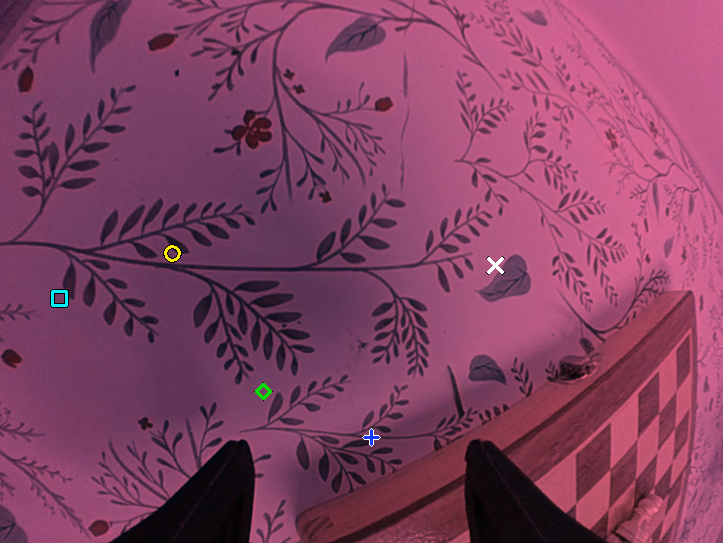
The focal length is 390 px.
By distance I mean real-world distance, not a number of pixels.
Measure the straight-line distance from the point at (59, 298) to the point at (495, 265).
approximately 159 mm
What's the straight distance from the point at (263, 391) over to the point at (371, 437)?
approximately 42 mm
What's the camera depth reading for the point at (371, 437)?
approximately 127 mm
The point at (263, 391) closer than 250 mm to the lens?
yes
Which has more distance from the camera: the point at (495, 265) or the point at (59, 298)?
the point at (495, 265)
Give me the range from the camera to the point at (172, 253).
approximately 105 mm
